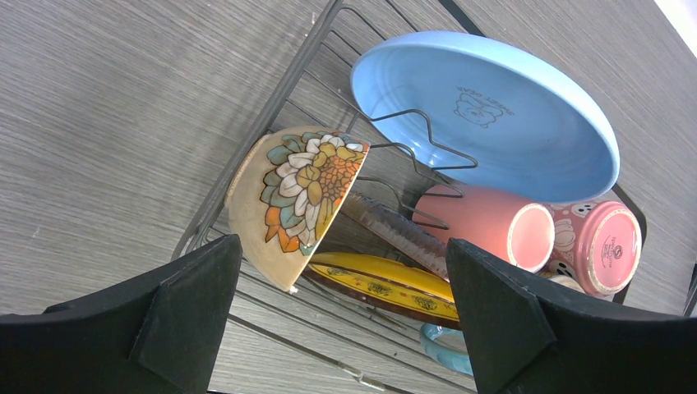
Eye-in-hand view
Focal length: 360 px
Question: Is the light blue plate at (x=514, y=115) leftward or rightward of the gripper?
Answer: For the light blue plate at (x=514, y=115), it's right.

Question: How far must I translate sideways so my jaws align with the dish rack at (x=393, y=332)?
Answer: For the dish rack: 5.1 centimeters to the right.

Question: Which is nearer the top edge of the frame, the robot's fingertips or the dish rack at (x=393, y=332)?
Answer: The robot's fingertips are nearer the top of the frame than the dish rack at (x=393, y=332).

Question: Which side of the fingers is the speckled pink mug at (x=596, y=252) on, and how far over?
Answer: Should be 21.2 centimeters to the right.

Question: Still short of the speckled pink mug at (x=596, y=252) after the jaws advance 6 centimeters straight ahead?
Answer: Yes

